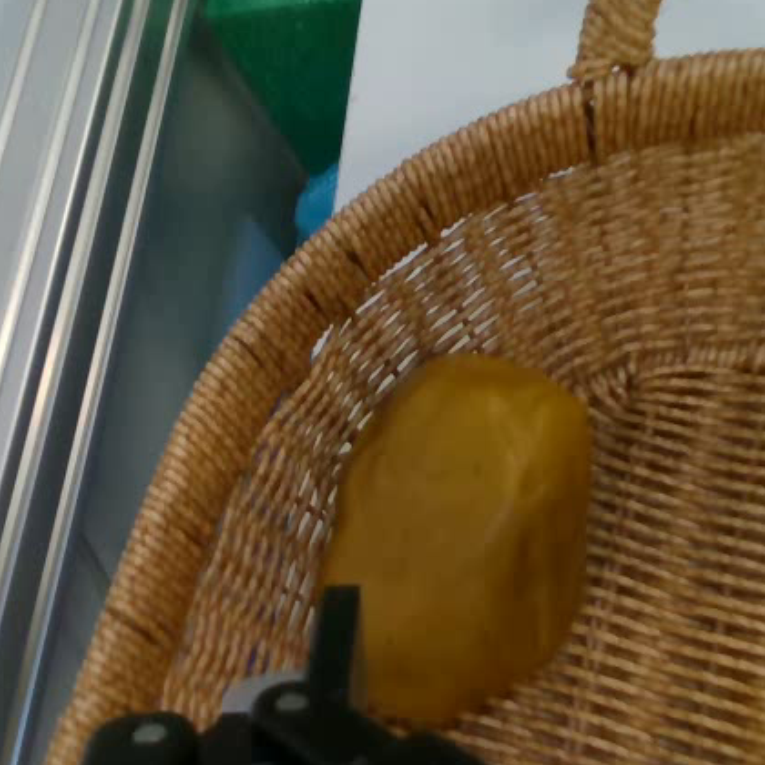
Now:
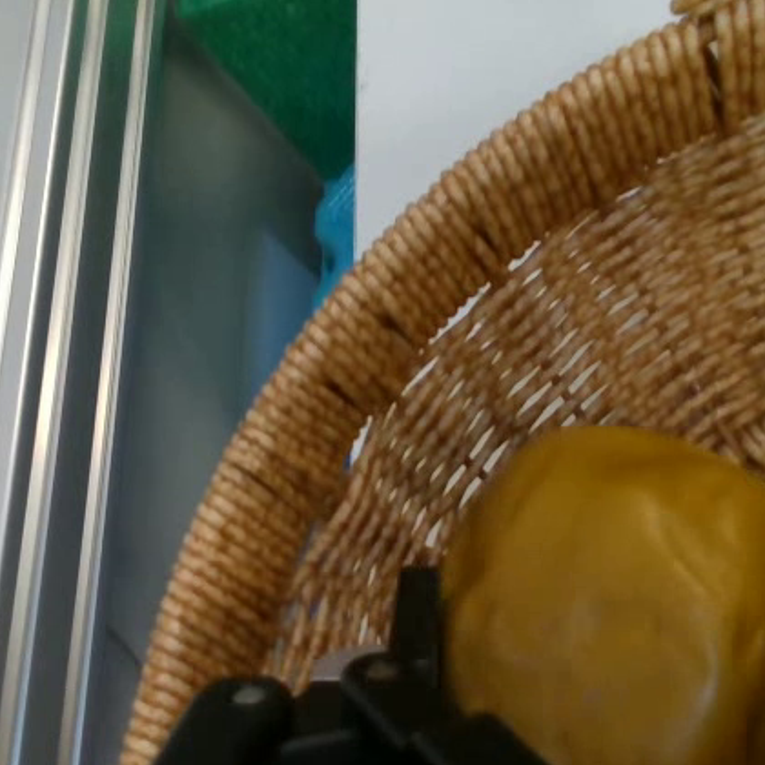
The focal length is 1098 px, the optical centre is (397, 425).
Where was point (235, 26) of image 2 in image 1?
[251, 33]
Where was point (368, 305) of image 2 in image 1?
[341, 242]
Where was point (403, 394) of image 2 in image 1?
[357, 312]
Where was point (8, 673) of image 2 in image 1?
[6, 524]
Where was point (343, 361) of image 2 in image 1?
[319, 279]
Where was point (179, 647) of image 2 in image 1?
[181, 454]
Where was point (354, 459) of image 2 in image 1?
[316, 352]
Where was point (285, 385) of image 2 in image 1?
[277, 288]
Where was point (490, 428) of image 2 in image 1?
[415, 351]
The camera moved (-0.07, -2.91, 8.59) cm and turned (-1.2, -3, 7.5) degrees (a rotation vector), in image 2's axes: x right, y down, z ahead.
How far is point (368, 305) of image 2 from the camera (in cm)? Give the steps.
Match in image 1: (341, 242)
Lens distortion: small
Without the rotation = (341, 242) rotated by (1.2, 3, -7.5) degrees = (373, 224)
Shift in y = 224 − 305 = -81 px
Pixels from centre = 224 − 425 = -201 px
Depth = (focal length × move down − pixels from centre × move ahead) / shift = (1098 × (-2.91) − (-201) × 8.59) / (-81) = (-3195.18 − (-1726.59)) / (-81) = -1468.59 / (-81) = 18.1 cm
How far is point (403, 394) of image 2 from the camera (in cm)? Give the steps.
Match in image 1: (357, 312)
Lens distortion: small
Without the rotation = (357, 312) rotated by (1.2, 3, -7.5) degrees = (398, 291)
Shift in y = 291 − 394 = -103 px
Pixels from centre = 291 − 425 = -134 px
Depth = (focal length × move down − pixels from centre × move ahead) / shift = (1098 × (-2.91) − (-134) × 8.59) / (-103) = (-3195.18 − (-1151.06)) / (-103) = -2044.12 / (-103) = 19.8 cm
